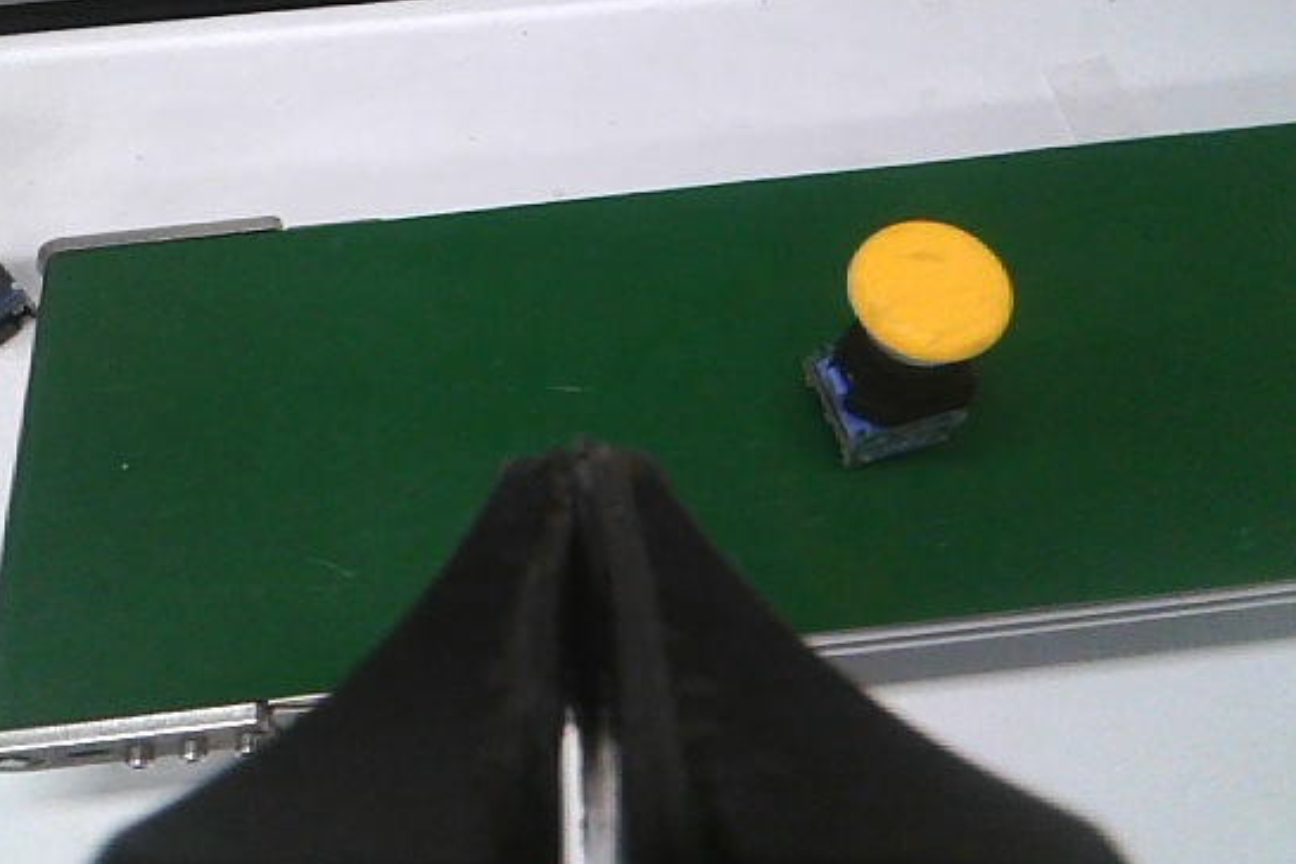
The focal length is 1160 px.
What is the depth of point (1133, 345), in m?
0.349
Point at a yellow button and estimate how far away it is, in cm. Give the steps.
Position in the image: (931, 293)
Edges: (873, 234), (985, 347)
Size in pixels = √((985 − 873)² + (347 − 234)²) = 159 px
Actual size ≈ 3.9 cm
Depth = focal length × actual size ÷ size in pixels = 1160 × 3.9 ÷ 159 = 28.5 cm
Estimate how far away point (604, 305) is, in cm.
36.5
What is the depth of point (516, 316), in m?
0.364
